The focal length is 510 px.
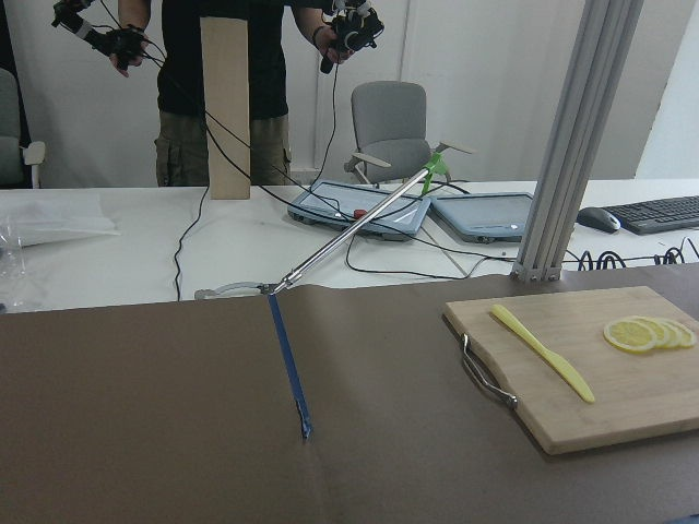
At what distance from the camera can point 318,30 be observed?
1369 millimetres

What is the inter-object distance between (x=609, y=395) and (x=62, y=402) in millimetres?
540

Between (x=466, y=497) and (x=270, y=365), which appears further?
(x=270, y=365)

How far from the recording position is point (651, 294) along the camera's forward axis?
28.55 inches

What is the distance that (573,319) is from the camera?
64.6cm

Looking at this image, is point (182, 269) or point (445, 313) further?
point (182, 269)

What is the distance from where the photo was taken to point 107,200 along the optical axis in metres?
1.152

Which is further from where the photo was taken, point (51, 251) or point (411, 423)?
point (51, 251)

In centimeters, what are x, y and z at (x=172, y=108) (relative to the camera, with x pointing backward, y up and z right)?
(-148.6, 45.7, -52.1)

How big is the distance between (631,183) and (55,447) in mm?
1675

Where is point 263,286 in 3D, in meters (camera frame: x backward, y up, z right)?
(-0.858, -0.037, -0.146)

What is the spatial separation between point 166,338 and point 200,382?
86 mm

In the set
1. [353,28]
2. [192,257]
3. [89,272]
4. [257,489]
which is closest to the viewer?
[257,489]

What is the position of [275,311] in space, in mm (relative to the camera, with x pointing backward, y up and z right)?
(-635, -59, -93)

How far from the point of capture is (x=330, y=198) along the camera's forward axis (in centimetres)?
119.1

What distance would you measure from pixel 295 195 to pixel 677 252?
2.733 feet

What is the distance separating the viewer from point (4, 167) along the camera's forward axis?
183.6cm

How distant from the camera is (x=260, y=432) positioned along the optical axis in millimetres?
464

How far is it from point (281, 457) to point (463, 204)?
0.922 m

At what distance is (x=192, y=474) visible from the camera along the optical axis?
420mm

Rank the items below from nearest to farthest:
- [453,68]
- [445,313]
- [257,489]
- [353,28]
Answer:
[257,489] < [445,313] < [353,28] < [453,68]

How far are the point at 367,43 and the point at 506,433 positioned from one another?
96.7cm

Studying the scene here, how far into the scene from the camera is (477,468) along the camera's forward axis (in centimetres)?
44.8
